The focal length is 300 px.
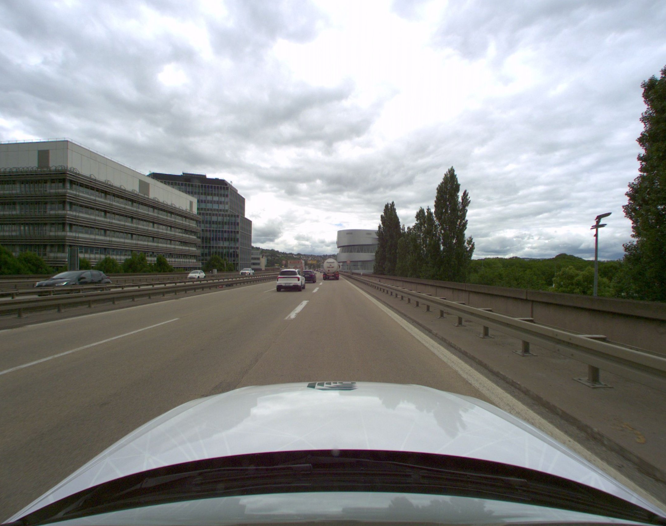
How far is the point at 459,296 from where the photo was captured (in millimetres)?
10226

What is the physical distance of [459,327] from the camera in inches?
295

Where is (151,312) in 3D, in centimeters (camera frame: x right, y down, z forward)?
(-695, 187, 1128)

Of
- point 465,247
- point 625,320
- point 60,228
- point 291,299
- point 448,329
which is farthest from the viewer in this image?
point 60,228

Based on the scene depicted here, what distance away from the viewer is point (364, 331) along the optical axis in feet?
24.4

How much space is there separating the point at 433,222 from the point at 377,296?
28.2 m

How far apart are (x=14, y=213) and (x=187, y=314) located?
79.1 m

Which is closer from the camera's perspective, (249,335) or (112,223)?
(249,335)

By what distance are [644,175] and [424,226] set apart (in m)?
37.8

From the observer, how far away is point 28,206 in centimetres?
6002

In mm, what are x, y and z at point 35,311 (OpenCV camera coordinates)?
(-10554, 1710, 10382)

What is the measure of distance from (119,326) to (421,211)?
48.6m

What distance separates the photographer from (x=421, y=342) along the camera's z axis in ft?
20.2

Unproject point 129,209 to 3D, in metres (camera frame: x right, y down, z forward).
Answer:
(-52.10, -13.50, 75.83)

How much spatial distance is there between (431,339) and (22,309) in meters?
13.3

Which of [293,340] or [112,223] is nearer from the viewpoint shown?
[293,340]

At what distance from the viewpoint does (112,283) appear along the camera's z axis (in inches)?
611

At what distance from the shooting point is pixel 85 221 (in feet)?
201

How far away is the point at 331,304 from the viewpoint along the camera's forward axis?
44.9ft

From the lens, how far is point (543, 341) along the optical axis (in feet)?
13.6

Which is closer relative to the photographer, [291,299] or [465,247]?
[291,299]

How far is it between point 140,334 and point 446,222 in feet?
128

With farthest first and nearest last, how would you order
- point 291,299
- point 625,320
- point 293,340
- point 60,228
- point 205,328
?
point 60,228 > point 291,299 > point 205,328 > point 293,340 > point 625,320
